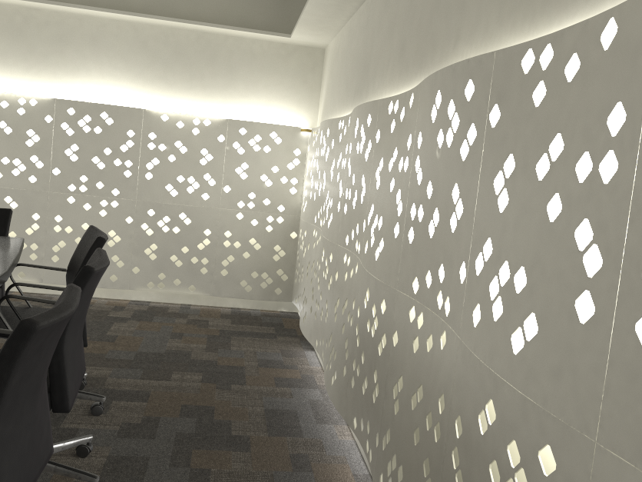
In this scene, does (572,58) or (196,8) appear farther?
(196,8)

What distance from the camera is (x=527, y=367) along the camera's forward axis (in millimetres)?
1172

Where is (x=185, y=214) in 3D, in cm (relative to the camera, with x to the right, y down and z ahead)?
(-101, -20, 511)

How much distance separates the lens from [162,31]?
195 inches

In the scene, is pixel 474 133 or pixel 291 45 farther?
pixel 291 45

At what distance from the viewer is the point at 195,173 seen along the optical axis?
4.94 metres

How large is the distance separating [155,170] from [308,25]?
151 centimetres

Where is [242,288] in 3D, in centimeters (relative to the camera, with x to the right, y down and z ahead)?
(-58, 35, 507)

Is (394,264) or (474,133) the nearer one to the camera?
(474,133)

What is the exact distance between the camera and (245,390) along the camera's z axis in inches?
132

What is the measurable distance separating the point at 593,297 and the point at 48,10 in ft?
15.7

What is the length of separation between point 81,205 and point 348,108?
7.22 ft

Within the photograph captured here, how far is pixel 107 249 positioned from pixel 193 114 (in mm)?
1146

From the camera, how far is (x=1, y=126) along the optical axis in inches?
192

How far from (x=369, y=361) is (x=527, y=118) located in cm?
131

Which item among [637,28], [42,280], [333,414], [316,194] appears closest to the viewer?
[637,28]

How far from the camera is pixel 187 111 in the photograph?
5.03 metres

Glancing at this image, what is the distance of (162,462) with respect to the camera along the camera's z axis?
248 cm

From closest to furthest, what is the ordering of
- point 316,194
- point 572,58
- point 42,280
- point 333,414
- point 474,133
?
point 572,58
point 474,133
point 333,414
point 316,194
point 42,280

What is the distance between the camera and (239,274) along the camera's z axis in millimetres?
5064

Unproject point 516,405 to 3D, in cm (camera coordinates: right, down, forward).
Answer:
(35, 29, 120)

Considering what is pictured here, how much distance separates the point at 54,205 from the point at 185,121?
1.09 m

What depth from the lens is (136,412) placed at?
2.94 metres
